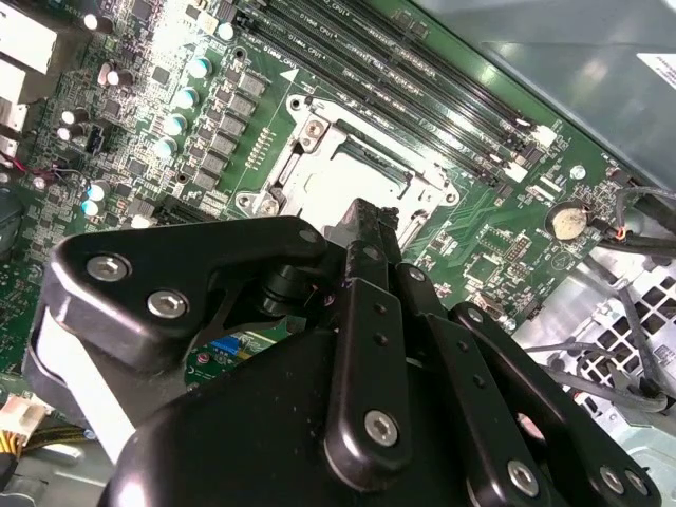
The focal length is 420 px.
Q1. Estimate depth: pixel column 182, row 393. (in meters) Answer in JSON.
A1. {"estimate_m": 0.071}

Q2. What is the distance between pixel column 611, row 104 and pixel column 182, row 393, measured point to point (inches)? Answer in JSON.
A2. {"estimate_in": 6.7}

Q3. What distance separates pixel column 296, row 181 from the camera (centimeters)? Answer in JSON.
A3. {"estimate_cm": 20.7}

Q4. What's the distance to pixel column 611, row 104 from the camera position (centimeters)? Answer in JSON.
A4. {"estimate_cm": 15.1}

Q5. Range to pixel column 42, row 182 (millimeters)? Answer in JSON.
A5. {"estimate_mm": 194}

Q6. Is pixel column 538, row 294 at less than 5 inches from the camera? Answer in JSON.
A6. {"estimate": false}

